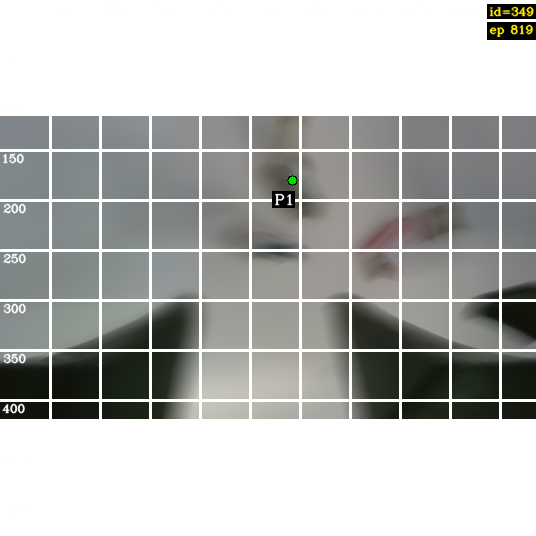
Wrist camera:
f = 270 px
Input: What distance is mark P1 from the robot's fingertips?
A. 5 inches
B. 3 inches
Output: A. 5 inches
